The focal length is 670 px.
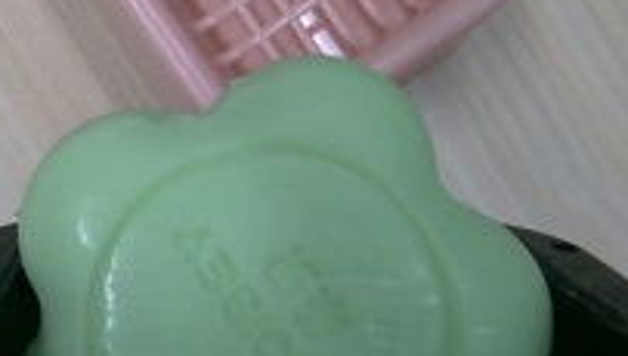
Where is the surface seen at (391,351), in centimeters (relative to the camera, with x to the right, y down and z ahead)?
(0.8, 1.8, 7.0)

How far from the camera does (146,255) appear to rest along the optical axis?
0.068 meters

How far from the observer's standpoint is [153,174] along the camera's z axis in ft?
0.230

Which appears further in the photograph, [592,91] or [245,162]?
[592,91]

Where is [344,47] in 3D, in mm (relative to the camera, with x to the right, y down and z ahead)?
(7, -31, 167)

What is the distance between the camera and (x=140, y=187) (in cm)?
6.9

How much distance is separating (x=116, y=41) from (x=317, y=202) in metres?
0.119

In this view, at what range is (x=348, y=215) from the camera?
0.233 feet

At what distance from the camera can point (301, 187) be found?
2.76 inches

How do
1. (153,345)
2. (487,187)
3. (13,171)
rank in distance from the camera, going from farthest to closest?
(487,187) → (13,171) → (153,345)

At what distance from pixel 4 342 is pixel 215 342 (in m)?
0.024

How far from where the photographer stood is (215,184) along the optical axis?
69 millimetres

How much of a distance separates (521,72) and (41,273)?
152mm

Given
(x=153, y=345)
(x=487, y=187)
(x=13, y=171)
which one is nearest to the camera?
(x=153, y=345)

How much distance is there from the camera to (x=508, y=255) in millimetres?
79

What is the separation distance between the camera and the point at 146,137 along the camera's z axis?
0.239ft

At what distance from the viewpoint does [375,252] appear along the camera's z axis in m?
0.071

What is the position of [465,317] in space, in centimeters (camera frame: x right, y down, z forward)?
(1.5, 1.4, 7.3)

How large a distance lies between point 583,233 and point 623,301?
0.116m

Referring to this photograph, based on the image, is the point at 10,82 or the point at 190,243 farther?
the point at 10,82

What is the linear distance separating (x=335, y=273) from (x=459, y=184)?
0.394 ft

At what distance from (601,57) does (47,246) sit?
168 millimetres

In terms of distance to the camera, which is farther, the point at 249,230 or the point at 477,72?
the point at 477,72
